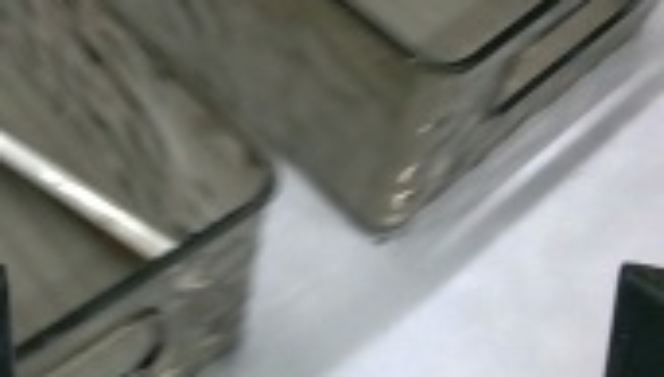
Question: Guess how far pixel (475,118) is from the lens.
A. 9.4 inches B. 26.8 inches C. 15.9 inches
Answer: A

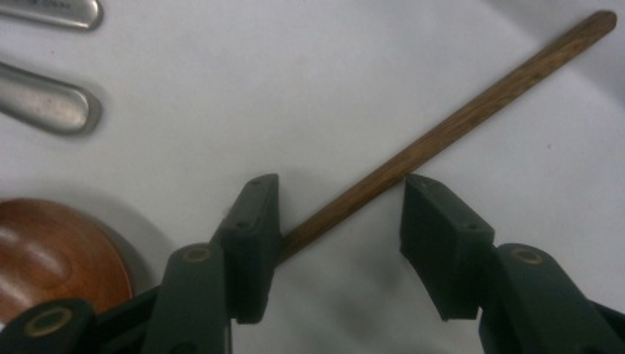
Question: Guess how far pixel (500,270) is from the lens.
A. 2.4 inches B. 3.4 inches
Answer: A

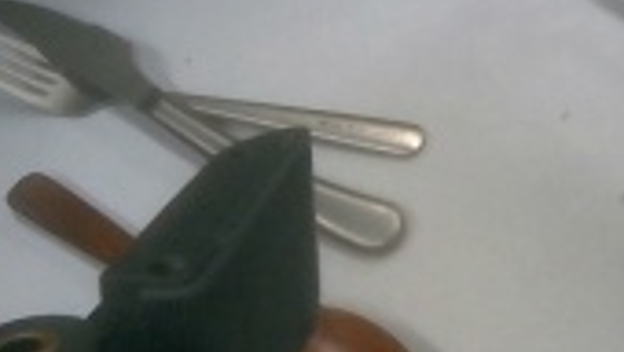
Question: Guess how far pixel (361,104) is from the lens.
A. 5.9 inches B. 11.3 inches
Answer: B

